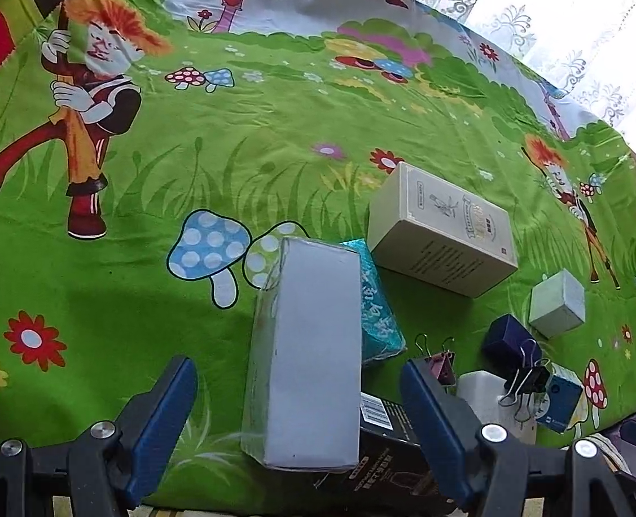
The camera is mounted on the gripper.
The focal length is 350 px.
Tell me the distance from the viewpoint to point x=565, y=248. around 13.3 inches
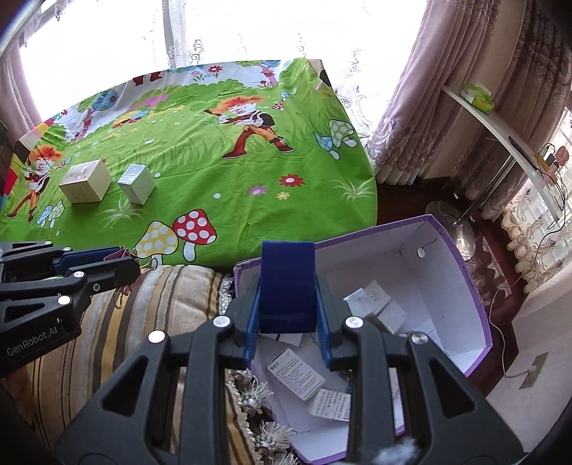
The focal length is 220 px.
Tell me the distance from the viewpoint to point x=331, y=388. around 9.3 inches
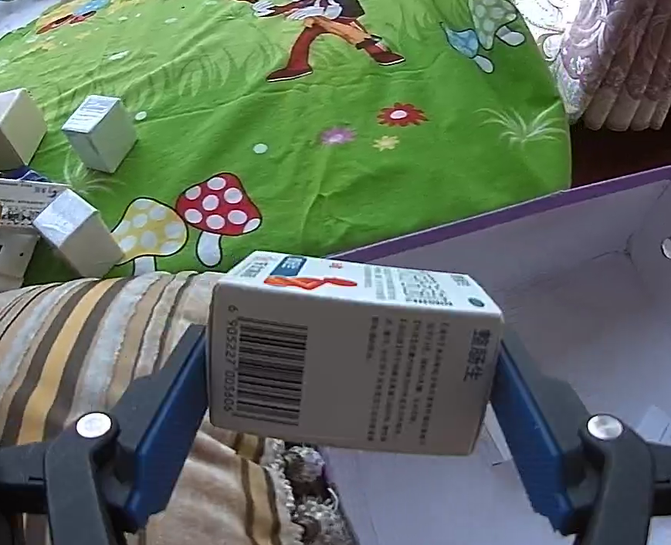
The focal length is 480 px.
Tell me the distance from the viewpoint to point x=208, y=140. around 13.3 inches
